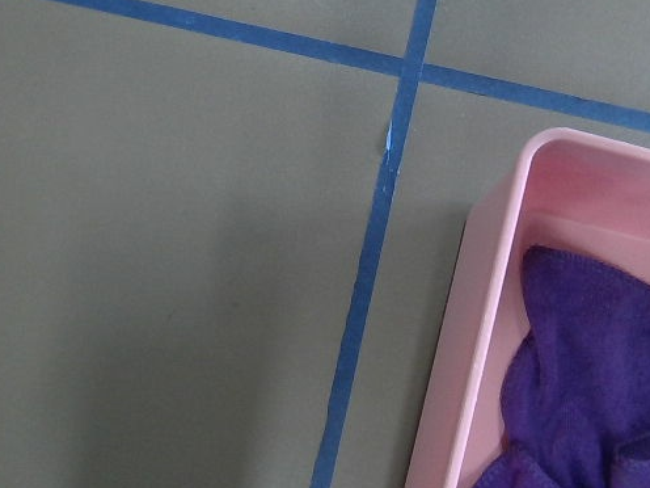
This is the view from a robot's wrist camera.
depth at the surface at (60, 78) - 31.8 cm
the surface at (492, 223) depth value - 24.2 cm
viewer distance to the surface at (1, 433) - 30.5 cm
estimated 3D distance, the surface at (60, 78) to the surface at (412, 270) - 20.9 cm
